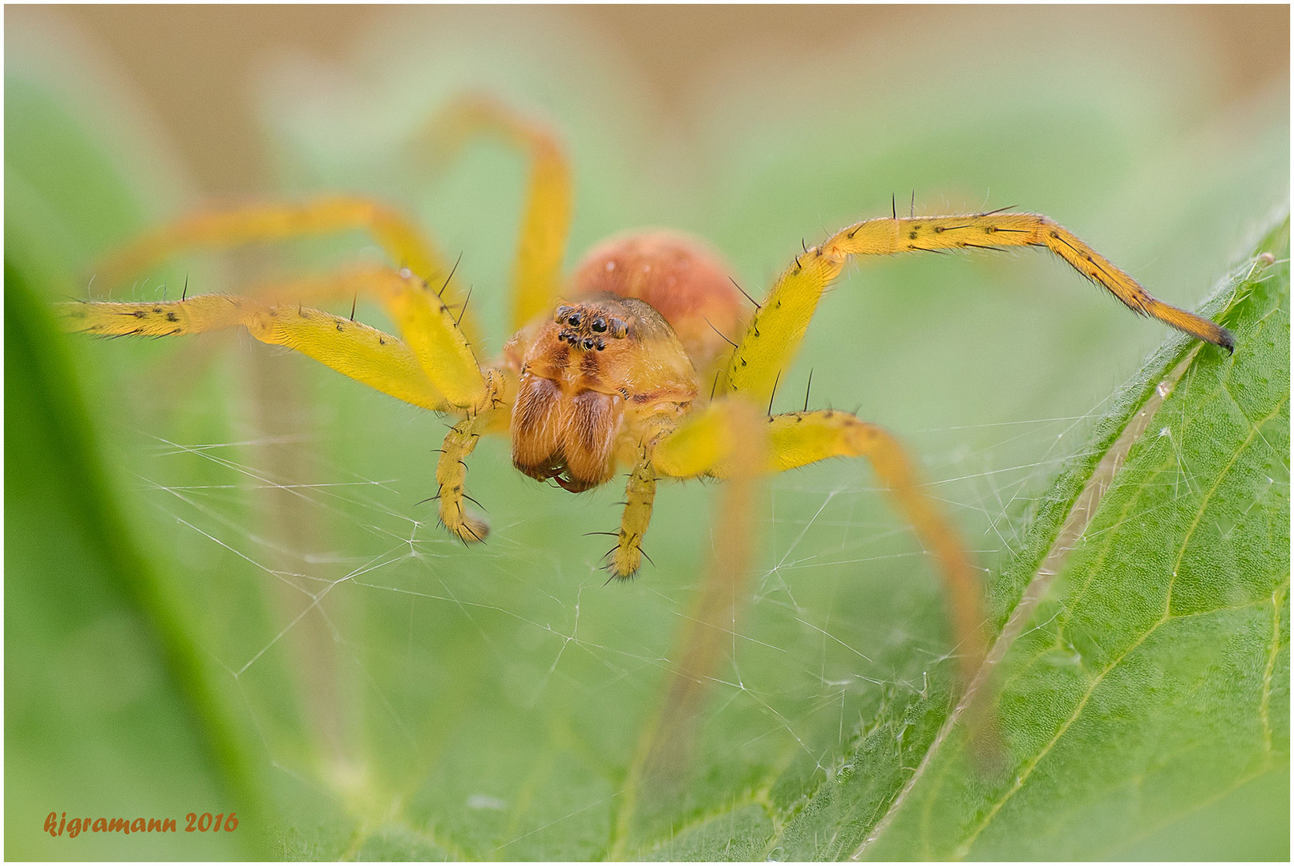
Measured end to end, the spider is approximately 0.8 inches.
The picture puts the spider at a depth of 0.9 inches.
